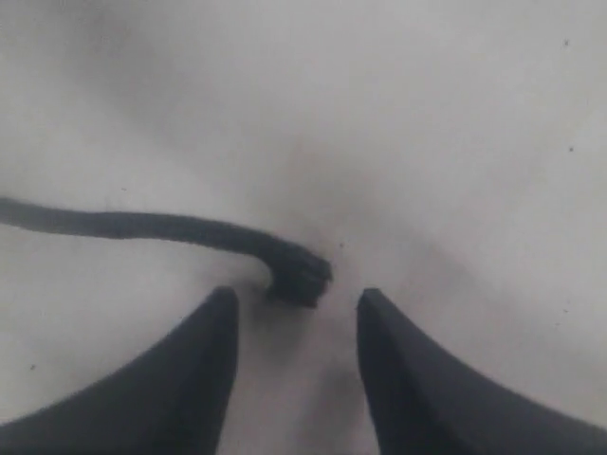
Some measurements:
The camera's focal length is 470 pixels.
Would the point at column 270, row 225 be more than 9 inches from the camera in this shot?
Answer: No.
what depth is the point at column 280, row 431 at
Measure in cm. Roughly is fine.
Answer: 13 centimetres.
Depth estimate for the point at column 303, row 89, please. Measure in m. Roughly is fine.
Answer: 0.12 metres.
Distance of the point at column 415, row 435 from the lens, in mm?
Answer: 71 millimetres.
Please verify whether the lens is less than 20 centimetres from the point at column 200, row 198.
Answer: Yes.
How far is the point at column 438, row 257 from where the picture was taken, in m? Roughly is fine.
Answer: 0.12 metres.
